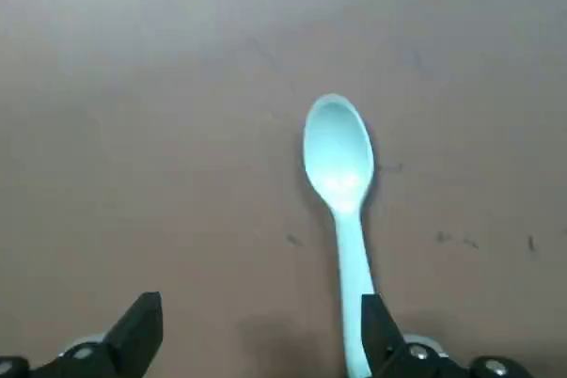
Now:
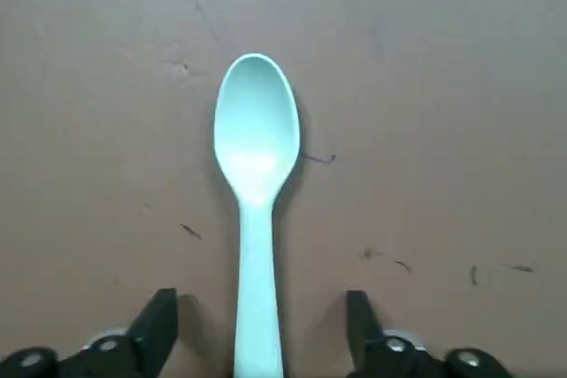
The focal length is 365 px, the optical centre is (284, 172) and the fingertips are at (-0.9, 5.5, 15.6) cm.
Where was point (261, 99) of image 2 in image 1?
[339, 131]
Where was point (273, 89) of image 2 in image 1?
[347, 122]
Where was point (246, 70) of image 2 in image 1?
[326, 112]
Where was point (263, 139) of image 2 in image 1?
[345, 161]
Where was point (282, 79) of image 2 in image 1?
[354, 113]
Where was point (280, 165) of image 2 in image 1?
[361, 179]
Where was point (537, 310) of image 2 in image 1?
out of view
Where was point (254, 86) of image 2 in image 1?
[332, 123]
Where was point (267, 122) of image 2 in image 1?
[346, 148]
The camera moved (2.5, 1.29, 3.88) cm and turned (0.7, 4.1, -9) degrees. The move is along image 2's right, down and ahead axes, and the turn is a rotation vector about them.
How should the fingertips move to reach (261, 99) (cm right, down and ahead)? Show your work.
Same point in image 1: (339, 131)
Lens distortion: small
With the camera's turn undone = (339, 131) rotated by (-0.7, -4.1, 9) degrees = (318, 143)
Parallax in x = 318 − 261 = 57 px
Pixels from centre = 318 − 284 = 34 px
Depth = (focal length × move right − pixels from centre × move ahead) / parallax = (365 × 2.5 − 34 × 3.88) / 57 = (912.5 − 131.92) / 57 = 780.58 / 57 = 13.7 cm
Right of the camera = (x − centre x) × depth / focal length = (261 − 284) × 13.7 / 365 = -0.9 cm
Down from the camera = (y − centre y) × depth / focal length = (99 − 172) × 13.7 / 365 = -2.7 cm
Offset = (right, down, depth) − fingertips = (-0.9, -2.7, 13.7) − (-0.9, 5.5, 15.6) = (0.0, -8.2, -1.9) cm
Would the fingertips close on that exact spot? no
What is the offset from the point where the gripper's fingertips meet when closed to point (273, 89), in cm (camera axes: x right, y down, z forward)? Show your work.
Same point in image 1: (347, 122)
Lens distortion: small
With the camera's turn undone = (347, 122) rotated by (-0.7, -4.1, 9) degrees = (327, 135)
Parallax in x = 327 − 273 = 54 px
Pixels from centre = 327 − 284 = 43 px
Depth = (focal length × move right − pixels from centre × move ahead) / parallax = (365 × 2.5 − 43 × 3.88) / 54 = (912.5 − 166.84) / 54 = 745.66 / 54 = 13.8 cm
Right of the camera = (x − centre x) × depth / focal length = (273 − 284) × 13.8 / 365 = -0.4 cm
Down from the camera = (y − centre y) × depth / focal length = (89 − 172) × 13.8 / 365 = -3.1 cm
Offset = (right, down, depth) − fingertips = (-0.4, -3.1, 13.8) − (-0.9, 5.5, 15.6) = (0.5, -8.6, -1.8) cm
Would the fingertips close on that exact spot? no
